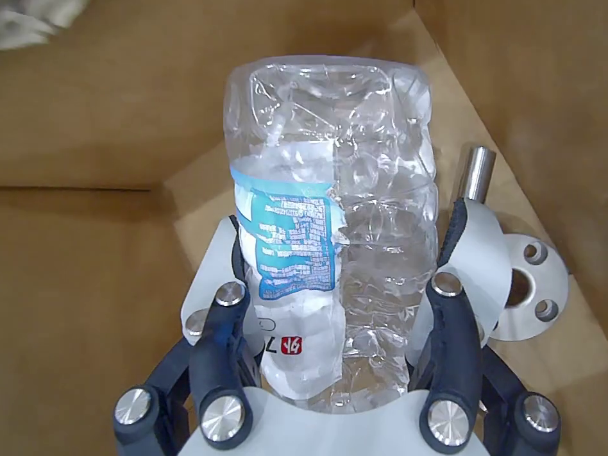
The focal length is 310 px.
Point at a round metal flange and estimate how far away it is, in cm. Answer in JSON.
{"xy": [539, 294], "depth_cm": 15.4}
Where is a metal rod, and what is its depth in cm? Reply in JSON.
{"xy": [473, 183], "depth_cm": 17.4}
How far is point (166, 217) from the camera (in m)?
0.252
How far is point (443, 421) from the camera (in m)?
0.072
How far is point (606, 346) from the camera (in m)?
0.166
